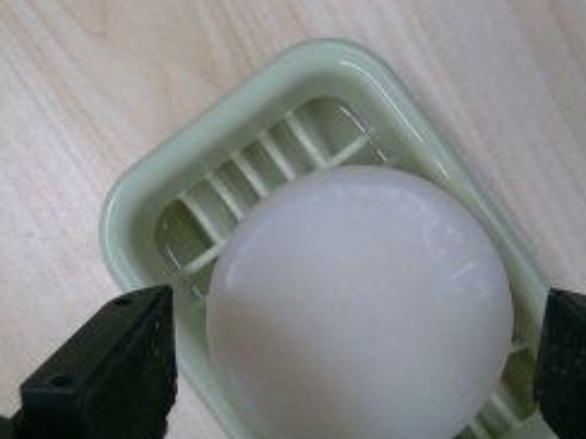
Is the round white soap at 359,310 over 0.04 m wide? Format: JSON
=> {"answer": true}
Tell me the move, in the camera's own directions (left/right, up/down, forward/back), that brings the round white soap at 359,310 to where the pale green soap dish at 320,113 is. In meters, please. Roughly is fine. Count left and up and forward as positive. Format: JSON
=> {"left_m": 0.01, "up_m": 0.05, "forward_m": 0.04}
